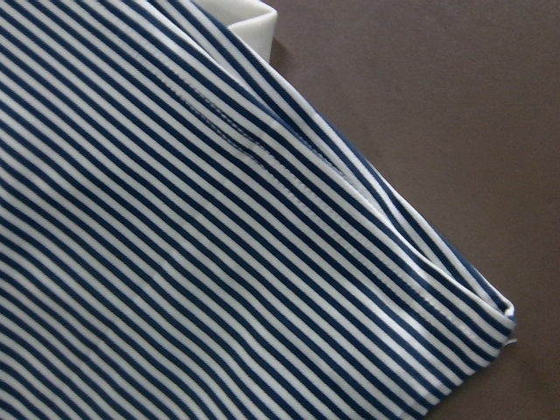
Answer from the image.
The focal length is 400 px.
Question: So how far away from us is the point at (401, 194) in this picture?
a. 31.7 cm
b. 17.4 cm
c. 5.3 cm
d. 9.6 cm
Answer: b

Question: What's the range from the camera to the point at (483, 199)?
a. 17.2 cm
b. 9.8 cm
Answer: a

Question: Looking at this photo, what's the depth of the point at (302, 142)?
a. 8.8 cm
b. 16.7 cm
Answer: b

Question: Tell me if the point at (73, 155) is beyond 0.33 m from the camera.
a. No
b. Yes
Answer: a

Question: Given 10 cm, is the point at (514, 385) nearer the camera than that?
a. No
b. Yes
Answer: a

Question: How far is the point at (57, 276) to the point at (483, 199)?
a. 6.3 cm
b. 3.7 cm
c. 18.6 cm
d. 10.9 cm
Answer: c

